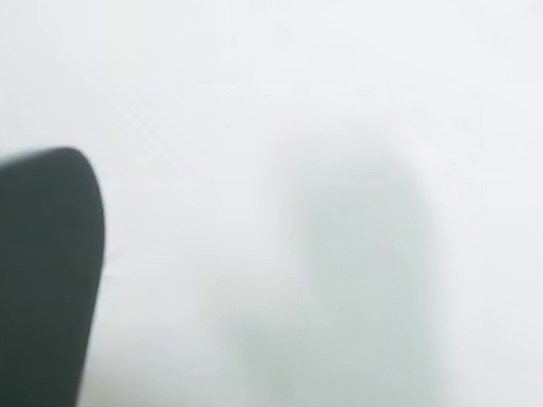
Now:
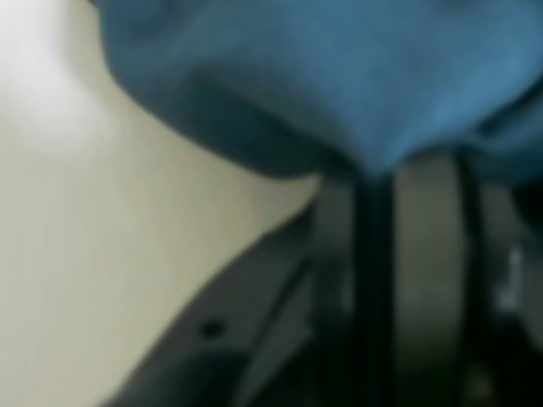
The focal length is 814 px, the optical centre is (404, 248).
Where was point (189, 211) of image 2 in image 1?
out of view
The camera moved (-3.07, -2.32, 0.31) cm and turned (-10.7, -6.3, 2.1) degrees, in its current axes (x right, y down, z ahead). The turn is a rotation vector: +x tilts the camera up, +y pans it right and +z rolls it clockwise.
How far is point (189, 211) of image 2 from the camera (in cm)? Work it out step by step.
Match in image 1: out of view, so can't triangulate
Estimated depth ≈ 19.5 cm
